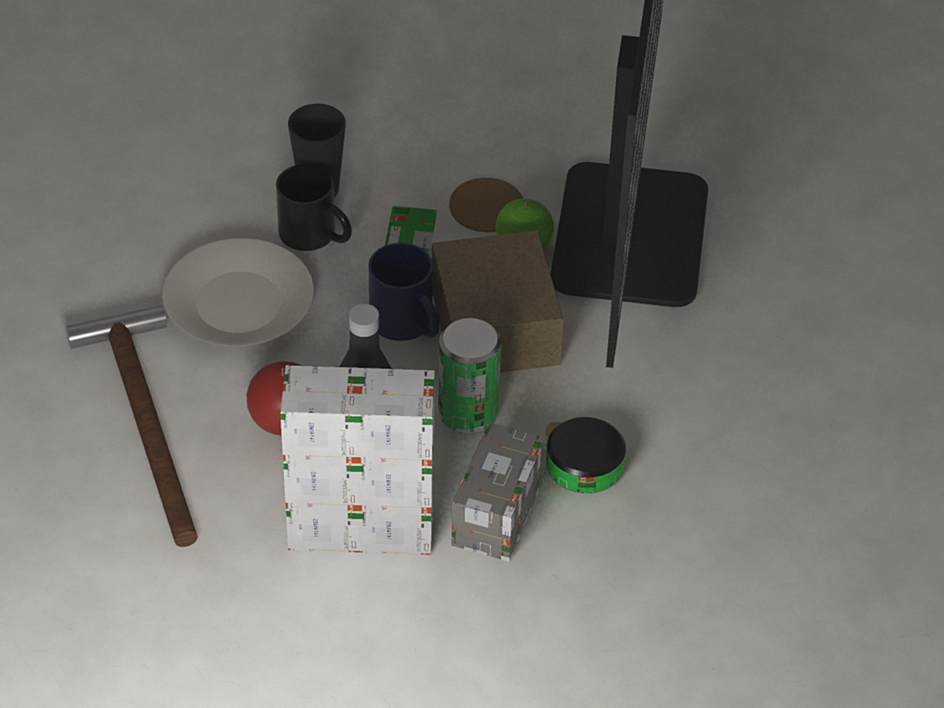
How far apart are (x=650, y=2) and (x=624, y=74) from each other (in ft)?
0.67

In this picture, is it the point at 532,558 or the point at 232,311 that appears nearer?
the point at 532,558

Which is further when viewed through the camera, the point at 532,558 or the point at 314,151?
the point at 314,151

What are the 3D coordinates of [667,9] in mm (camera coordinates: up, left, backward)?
(444, -252, -3259)

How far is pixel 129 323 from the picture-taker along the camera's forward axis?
283.5cm

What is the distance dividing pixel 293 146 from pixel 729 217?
52.3 centimetres

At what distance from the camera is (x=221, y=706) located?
251.8 cm

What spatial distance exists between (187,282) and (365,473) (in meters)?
0.45

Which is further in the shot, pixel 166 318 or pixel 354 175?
pixel 354 175

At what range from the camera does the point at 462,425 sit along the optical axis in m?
2.75

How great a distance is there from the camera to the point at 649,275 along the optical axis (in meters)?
2.92

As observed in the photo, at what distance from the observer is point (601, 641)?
101.59 inches

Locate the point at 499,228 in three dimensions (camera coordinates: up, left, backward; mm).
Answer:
(145, -32, -2922)

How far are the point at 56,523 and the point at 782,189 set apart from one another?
3.166ft

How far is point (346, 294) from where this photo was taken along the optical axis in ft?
9.53

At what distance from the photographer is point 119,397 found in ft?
9.16

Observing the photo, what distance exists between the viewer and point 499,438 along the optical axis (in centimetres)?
266.6
